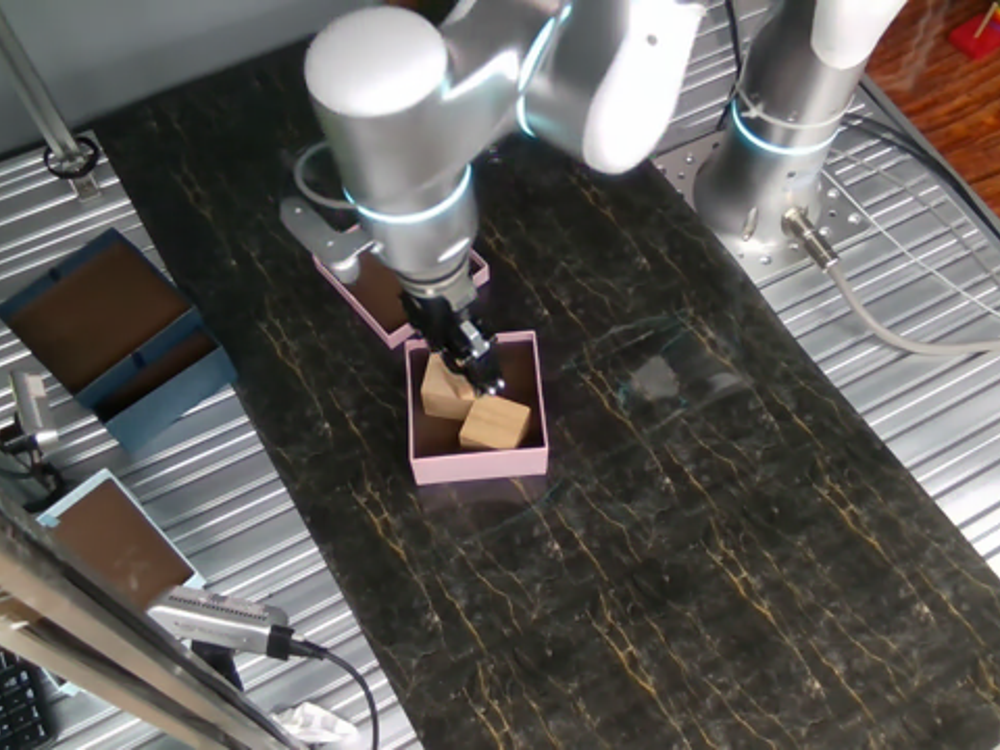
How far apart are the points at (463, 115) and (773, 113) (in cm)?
48.8
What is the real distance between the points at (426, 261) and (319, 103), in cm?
17.1
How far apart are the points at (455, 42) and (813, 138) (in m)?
0.554
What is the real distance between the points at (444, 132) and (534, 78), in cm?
7.4
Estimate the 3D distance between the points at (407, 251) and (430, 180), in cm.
8.1
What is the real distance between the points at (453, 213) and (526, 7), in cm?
16.3
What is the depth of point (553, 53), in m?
0.668
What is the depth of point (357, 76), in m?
0.605
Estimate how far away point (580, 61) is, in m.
0.659
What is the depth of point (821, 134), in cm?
106.5
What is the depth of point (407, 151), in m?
0.667
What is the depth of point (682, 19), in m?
0.650
